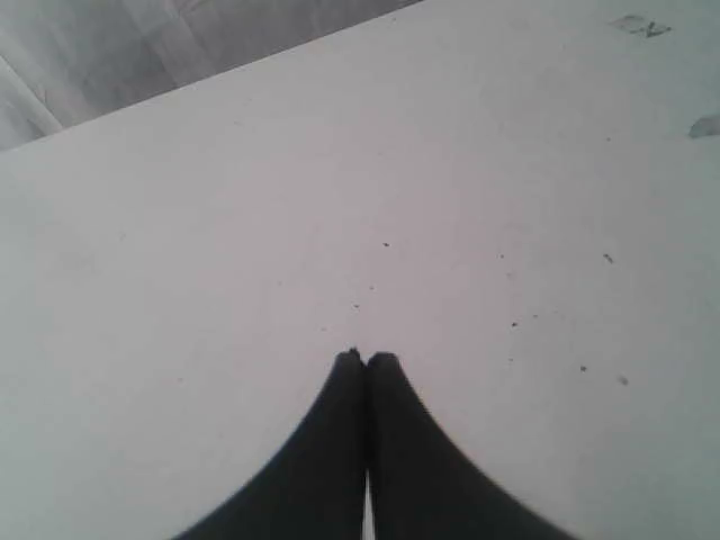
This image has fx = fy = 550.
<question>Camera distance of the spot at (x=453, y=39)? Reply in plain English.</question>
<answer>Roughly 55.9 centimetres from the viewpoint.</answer>
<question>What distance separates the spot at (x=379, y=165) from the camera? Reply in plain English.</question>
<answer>Estimated at 42.4 centimetres.</answer>
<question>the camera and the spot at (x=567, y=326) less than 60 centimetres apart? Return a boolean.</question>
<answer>true</answer>
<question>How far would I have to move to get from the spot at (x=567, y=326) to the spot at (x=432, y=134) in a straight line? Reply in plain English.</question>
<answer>My estimate is 21.2 centimetres.</answer>
